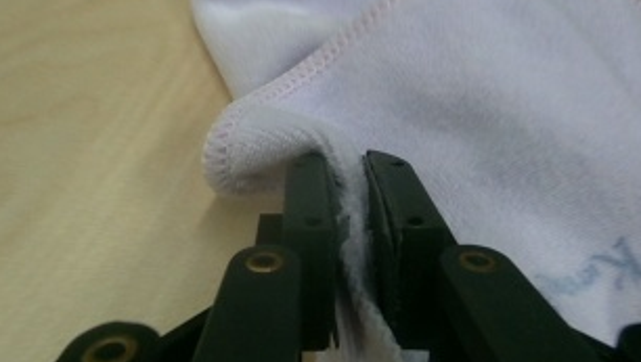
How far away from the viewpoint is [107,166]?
0.118 meters

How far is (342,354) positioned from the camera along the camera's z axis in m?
0.089

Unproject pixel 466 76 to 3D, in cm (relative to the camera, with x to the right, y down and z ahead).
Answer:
(3.9, -2.8, 12.2)

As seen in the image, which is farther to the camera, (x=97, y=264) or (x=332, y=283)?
(x=97, y=264)

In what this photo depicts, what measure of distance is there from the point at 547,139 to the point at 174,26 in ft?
0.394

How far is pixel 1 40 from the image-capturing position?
124mm

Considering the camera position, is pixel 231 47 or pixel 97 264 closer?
pixel 97 264

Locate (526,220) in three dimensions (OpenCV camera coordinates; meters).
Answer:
(0.052, 0.010, 0.117)

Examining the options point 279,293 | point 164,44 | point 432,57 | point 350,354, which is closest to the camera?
point 279,293

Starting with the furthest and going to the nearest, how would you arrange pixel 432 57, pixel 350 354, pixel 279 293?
pixel 432 57 > pixel 350 354 > pixel 279 293

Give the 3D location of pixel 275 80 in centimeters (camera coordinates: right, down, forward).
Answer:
(-1.2, -2.7, 12.1)

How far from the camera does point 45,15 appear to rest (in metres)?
0.134

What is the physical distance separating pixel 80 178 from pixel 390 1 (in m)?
0.099

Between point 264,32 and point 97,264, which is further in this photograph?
point 264,32

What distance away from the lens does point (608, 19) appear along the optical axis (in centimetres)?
17.0

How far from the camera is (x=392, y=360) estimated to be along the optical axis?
0.080m

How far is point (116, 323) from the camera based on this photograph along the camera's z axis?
0.062 m

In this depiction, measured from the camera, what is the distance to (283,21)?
14.2 centimetres

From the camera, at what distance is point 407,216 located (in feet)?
0.260

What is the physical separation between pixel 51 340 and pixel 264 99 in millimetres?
73

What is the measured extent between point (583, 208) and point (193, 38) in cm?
12.8

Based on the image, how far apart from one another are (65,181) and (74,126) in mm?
17

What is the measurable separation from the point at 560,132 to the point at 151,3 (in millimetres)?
135
